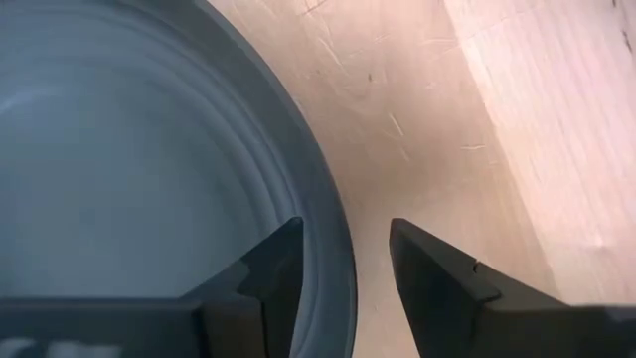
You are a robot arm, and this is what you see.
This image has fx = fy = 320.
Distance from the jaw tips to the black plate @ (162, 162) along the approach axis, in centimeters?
About 3.0 centimeters.
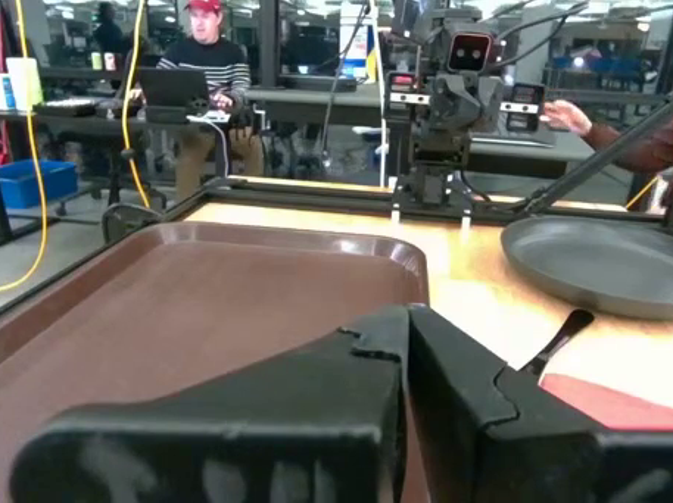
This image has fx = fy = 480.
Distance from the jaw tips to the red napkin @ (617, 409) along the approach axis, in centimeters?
About 18.3 centimeters.
